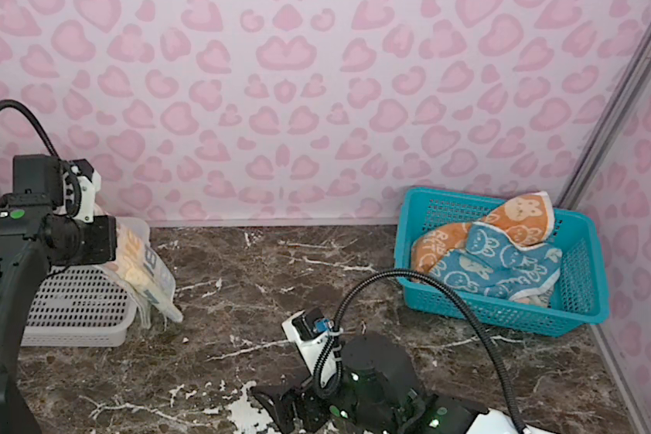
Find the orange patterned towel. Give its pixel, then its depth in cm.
(523, 220), 109.1 cm
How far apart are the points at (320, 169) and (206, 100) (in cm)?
27.0
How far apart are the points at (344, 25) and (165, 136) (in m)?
0.383
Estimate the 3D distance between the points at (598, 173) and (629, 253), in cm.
17.7
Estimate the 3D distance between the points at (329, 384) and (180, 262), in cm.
55.2
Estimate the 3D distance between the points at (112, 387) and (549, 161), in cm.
94.3
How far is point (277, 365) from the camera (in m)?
1.015
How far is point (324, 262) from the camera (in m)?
1.169
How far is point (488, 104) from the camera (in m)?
1.057
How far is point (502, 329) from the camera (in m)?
1.053
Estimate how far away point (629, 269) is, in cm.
105.7
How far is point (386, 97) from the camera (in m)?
1.045
